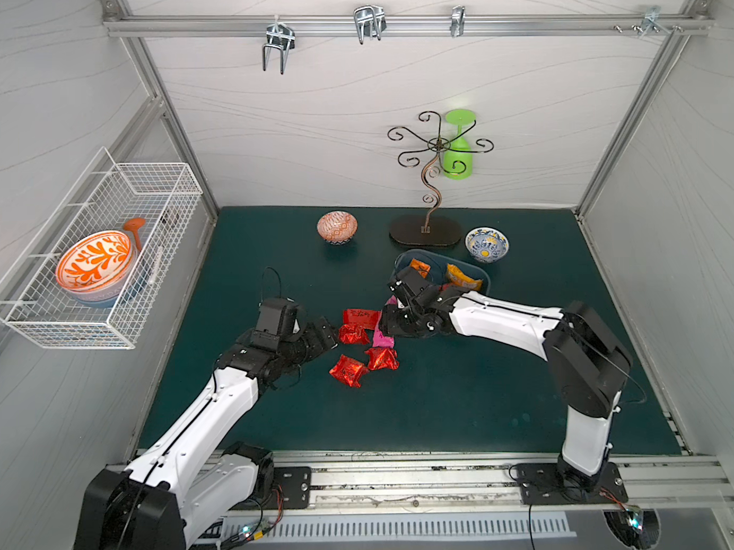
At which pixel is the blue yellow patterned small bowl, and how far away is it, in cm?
(490, 245), 113.5 cm
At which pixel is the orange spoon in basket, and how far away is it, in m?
(136, 223), 0.760 m
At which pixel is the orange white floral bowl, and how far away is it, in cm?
(95, 267), 65.3 cm
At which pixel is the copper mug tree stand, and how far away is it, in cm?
(425, 230), 117.1 cm
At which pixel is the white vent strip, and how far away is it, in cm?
(278, 527), 71.6 cm
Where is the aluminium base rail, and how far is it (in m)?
(410, 479), 0.762 m
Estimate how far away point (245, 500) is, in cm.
62.1
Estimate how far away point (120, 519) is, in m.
0.439
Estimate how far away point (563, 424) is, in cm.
83.3
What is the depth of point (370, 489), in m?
0.761
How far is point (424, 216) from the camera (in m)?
1.130
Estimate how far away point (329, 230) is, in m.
1.175
